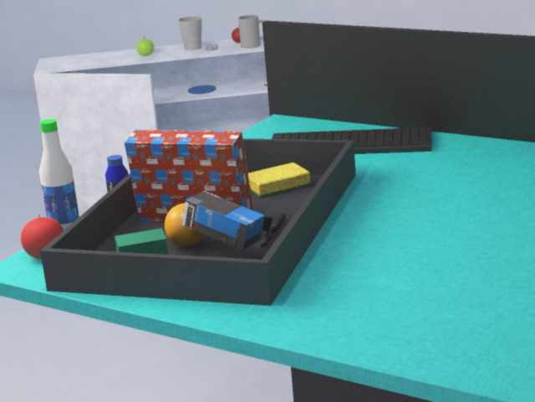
Question: Work out how far the bottle @ (57, 177) is from the camera's viewpoint.
Answer: 2.09 meters

Question: Work out how far the sponge @ (278, 180) is from the camera's viewpoint.
Answer: 2.27 meters

Question: Work out how far the spot at pixel (157, 239) is from the camera's viewpoint.
Answer: 1.98 meters

Question: Work out how far the box @ (222, 220) is from the camera's viewpoint.
Answer: 1.95 meters

Question: Work out how far the spot at pixel (84, 185) is from the camera's viewpoint.
Answer: 4.08 meters

Question: Work out how far the spot at pixel (185, 155) is from the camera's viewpoint.
Answer: 2.09 meters

Question: How big is the depth gap between the spot at pixel (314, 8) and the spot at pixel (124, 172)?
Answer: 2.90 meters

Question: the depth at the spot at pixel (293, 245)?
Answer: 1.94 meters

